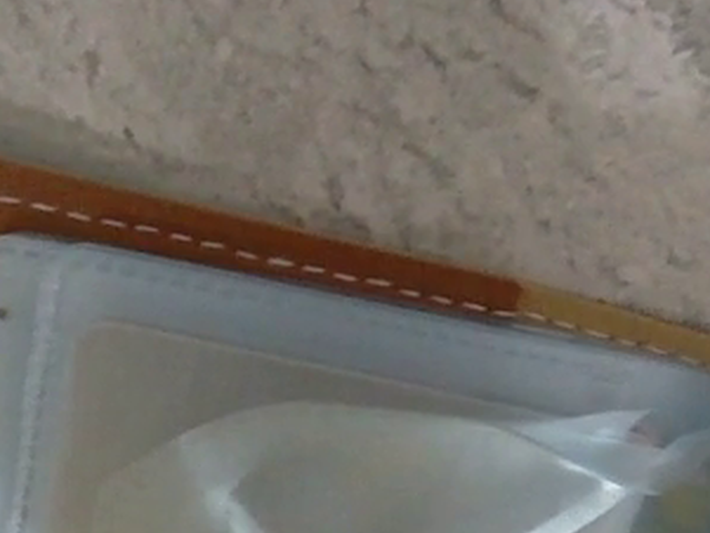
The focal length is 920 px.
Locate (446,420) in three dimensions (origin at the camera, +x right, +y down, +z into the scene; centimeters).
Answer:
(0.9, 1.5, 8.8)

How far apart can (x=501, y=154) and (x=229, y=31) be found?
0.026 meters

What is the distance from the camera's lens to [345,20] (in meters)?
0.082

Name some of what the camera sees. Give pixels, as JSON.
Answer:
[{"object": "bunched clear sleeve", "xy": [319, 496]}]

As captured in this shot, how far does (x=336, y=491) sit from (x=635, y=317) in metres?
0.033

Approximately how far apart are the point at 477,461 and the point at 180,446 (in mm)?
29

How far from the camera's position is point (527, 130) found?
8.4 cm

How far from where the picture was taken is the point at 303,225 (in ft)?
0.282

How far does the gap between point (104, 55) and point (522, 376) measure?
4.8 cm

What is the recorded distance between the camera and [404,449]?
0.288 ft

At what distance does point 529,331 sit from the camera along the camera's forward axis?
8.7cm

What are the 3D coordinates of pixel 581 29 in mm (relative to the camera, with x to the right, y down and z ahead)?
(19, -20, 82)

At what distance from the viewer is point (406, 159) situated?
3.33 inches

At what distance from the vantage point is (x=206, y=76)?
83 mm

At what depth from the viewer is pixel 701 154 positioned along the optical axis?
8.4 centimetres
